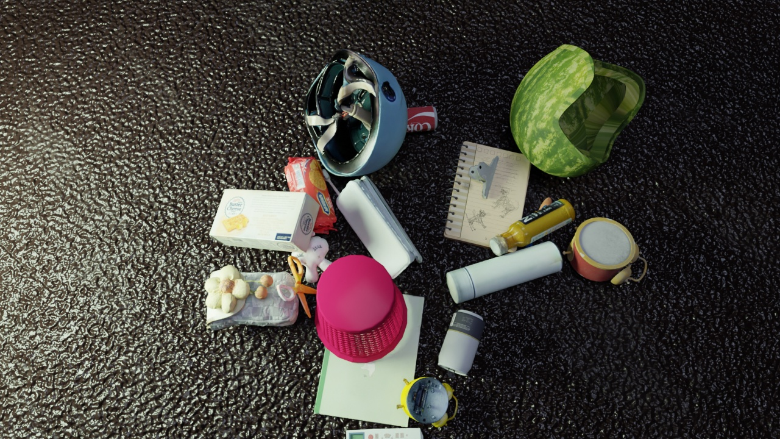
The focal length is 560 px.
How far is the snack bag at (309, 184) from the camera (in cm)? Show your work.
Edge pixels: (298, 157), (322, 233)
True size across the line of sight ≈ 16.5 cm
Size in pixels = sqrt((322 - 298)^2 + (233 - 157)^2) = 80 px
Depth = focal length * true size / size in pixels = 560 * 16.5 / 80 = 115.5 cm
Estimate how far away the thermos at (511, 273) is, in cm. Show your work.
Edge pixels: (448, 289), (560, 253)
True size across the line of sight ≈ 23.8 cm
Size in pixels = sqrt((560 - 448)^2 + (289 - 253)^2) = 118 px
Depth = focal length * true size / size in pixels = 560 * 23.8 / 118 = 112.9 cm
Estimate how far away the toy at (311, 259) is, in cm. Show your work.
Edge pixels: (318, 236), (309, 283)
True size across the line of sight ≈ 9.4 cm
Size in pixels = sqrt((318 - 309)^2 + (283 - 236)^2) = 48 px
Depth = focal length * true size / size in pixels = 560 * 9.4 / 48 = 109.7 cm
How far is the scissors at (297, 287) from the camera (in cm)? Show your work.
Edge pixels: (290, 255), (309, 318)
True size across the line of sight ≈ 12.5 cm
Size in pixels = sqrt((309 - 290)^2 + (318 - 255)^2) = 66 px
Depth = focal length * true size / size in pixels = 560 * 12.5 / 66 = 106.1 cm
